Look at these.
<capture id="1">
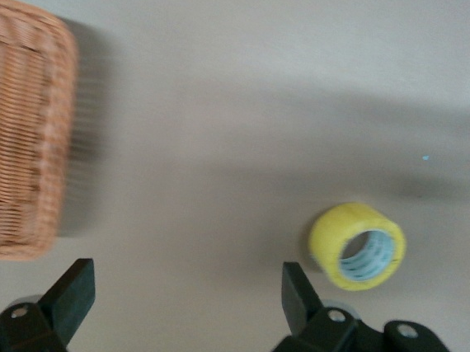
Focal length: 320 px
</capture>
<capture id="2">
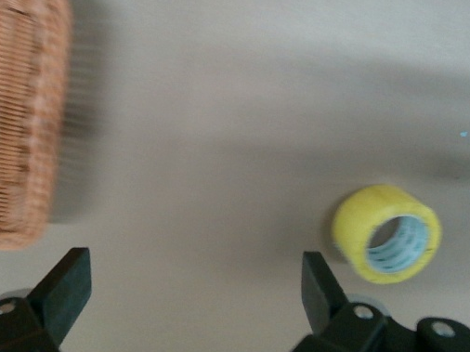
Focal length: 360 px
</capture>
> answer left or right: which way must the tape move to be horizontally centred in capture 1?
left
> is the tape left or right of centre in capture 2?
right
